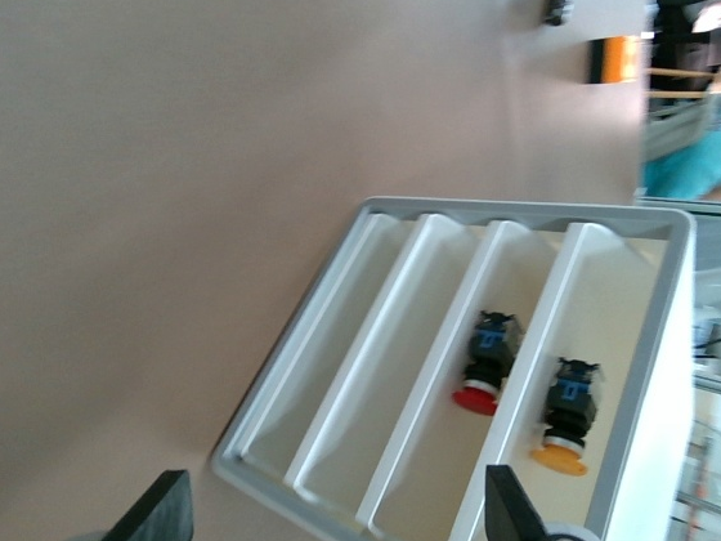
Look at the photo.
Q1. Looking at this photo, what's the depth of the spot at pixel x=77, y=312?
A1. Around 307 mm

Q2. Point to the red-capped button, then give the depth in mm. If it isn't there, say missing.
A2. x=487, y=363, 377 mm

